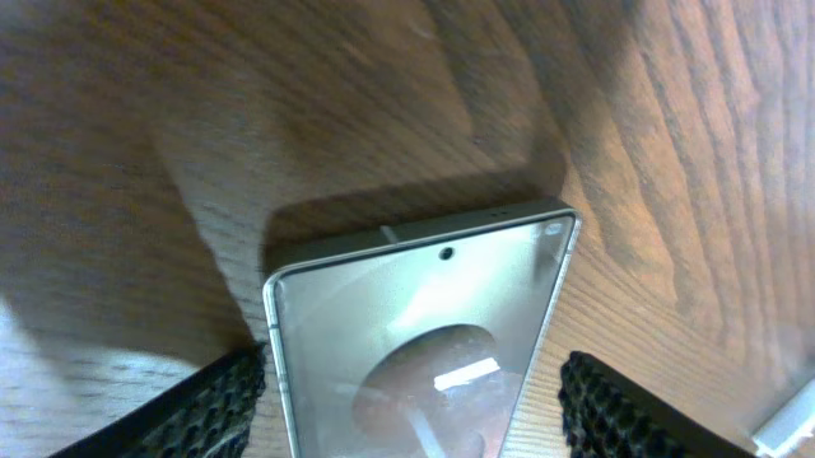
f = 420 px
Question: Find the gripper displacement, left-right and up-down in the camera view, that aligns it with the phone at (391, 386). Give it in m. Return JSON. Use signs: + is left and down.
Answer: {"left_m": 0.004, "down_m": 0.014}

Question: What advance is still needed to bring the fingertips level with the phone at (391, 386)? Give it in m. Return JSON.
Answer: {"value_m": 0.010}

